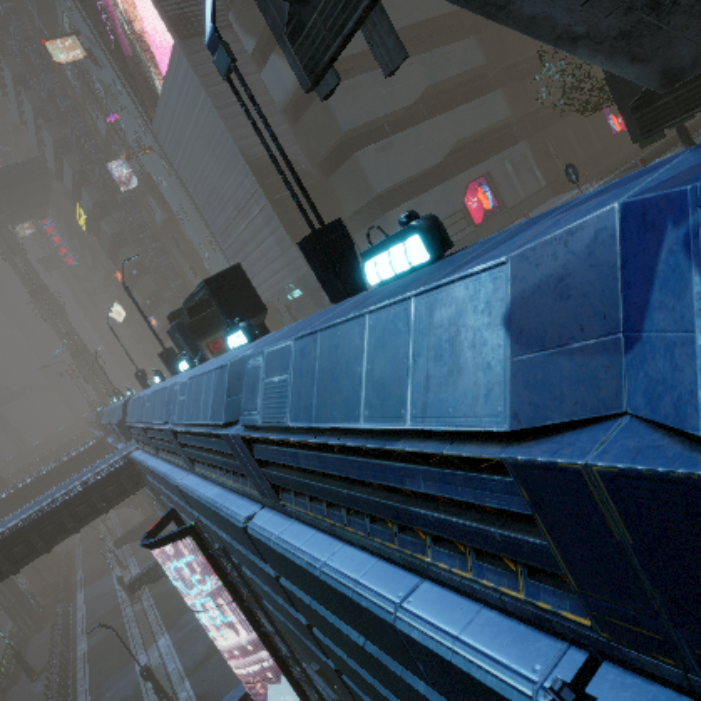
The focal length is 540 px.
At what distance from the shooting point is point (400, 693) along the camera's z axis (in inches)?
215

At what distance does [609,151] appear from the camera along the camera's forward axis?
108 feet

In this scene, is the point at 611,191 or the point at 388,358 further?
the point at 388,358

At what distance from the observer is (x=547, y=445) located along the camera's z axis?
2505 mm

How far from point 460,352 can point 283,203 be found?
2472 centimetres

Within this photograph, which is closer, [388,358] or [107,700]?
[388,358]

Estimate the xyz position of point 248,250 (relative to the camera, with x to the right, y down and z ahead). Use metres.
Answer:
(-5.82, -5.79, 31.08)

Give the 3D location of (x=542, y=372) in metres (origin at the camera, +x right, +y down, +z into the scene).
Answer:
(0.95, 0.11, 2.60)

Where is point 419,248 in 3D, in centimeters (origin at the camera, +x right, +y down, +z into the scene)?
(63, -93, 486)

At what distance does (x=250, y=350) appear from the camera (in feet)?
25.9

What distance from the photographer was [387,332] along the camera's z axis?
3.88 m

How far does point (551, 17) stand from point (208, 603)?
114 ft

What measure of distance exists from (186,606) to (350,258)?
36.0 m

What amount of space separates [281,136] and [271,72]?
2854 mm

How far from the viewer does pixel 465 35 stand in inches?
1165

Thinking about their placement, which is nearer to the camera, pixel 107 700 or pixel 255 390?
pixel 255 390

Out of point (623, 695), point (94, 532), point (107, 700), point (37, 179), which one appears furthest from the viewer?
point (94, 532)

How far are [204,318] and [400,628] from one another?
1491cm

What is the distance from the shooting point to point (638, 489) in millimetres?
2049

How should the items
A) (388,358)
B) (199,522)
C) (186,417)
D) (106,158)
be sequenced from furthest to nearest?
(106,158) → (199,522) → (186,417) → (388,358)

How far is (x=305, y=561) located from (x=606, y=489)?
4441mm

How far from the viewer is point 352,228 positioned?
28.0 m

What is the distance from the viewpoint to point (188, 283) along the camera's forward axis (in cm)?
4916
